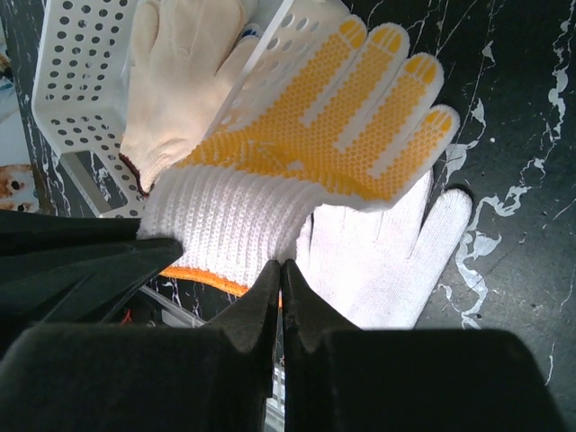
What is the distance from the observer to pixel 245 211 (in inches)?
5.84

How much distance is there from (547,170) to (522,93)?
0.047 m

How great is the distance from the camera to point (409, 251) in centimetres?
26.0

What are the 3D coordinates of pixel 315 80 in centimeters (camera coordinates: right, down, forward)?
(1.7, -8.8, 22.2)

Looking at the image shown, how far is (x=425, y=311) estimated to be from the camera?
27.1cm

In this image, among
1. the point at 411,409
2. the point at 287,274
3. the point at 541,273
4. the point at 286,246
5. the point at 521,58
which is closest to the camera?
the point at 411,409

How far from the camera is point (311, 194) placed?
0.147 m

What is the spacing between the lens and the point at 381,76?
22.2 centimetres

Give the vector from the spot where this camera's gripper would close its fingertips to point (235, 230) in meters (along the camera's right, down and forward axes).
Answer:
(-0.020, -0.015, 0.001)

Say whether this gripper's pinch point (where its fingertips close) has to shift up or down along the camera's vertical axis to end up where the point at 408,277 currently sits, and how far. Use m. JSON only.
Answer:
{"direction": "down", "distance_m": 0.024}

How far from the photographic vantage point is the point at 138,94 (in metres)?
0.342

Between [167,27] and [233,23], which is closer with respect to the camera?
[233,23]

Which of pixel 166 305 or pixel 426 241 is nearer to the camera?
pixel 426 241

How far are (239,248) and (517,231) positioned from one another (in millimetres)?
179

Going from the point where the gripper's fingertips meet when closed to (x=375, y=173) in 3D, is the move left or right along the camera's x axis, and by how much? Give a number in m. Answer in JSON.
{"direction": "right", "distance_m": 0.057}

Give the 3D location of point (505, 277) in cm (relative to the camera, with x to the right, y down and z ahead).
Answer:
(14.3, 3.8, 23.1)

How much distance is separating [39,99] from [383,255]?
376 millimetres

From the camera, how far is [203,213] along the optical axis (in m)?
0.154

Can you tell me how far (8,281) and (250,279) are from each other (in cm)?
8.8

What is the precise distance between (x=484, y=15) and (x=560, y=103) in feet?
0.212

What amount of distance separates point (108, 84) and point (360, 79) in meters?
0.313

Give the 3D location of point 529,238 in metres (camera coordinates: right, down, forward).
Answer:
(0.150, 0.011, 0.217)

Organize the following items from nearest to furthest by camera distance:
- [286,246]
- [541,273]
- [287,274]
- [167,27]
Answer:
[287,274] < [286,246] < [541,273] < [167,27]

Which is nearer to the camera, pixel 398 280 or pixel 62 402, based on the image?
pixel 62 402

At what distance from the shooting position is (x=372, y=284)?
0.938ft

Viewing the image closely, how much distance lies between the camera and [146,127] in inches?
13.45

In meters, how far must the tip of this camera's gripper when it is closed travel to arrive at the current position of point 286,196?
0.029
